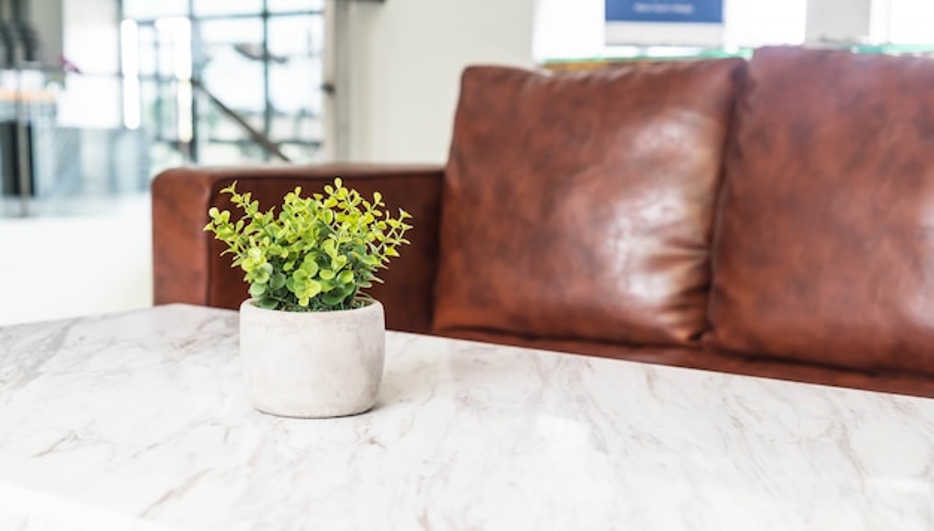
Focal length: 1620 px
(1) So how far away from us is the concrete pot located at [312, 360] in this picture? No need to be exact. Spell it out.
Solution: One hundred twenty-two centimetres.
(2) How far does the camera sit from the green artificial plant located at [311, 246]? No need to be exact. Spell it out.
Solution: One hundred twenty-three centimetres.
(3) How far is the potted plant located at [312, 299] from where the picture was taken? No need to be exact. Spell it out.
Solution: One hundred twenty-five centimetres.
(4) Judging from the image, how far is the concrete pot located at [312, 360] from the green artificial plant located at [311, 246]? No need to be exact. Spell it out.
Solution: Nine centimetres.
